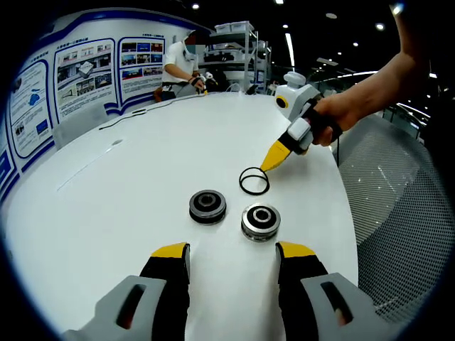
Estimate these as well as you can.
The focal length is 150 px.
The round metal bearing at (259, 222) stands 2.1 cm high.
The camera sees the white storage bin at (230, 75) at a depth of 238.5 cm.
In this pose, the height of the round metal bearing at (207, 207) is 2.1 cm.
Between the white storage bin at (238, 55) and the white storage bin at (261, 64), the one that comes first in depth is the white storage bin at (238, 55).
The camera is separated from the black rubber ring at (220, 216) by 16.1 cm.
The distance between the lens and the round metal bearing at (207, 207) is 15.8 cm.
